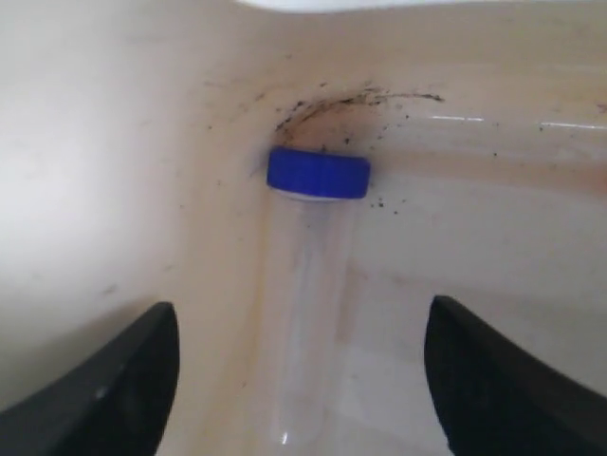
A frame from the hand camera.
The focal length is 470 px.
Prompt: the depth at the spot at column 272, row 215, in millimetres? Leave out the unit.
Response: 176

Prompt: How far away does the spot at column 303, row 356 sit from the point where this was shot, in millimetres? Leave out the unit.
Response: 188

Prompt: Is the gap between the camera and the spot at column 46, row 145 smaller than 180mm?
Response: Yes

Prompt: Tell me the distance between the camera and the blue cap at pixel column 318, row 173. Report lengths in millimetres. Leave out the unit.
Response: 144

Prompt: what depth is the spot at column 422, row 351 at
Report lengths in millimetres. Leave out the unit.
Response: 170

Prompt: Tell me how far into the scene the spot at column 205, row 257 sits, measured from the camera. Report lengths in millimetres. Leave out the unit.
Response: 146

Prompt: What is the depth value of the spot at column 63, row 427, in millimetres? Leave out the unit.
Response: 67

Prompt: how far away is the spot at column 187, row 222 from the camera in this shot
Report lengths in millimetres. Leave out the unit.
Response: 133

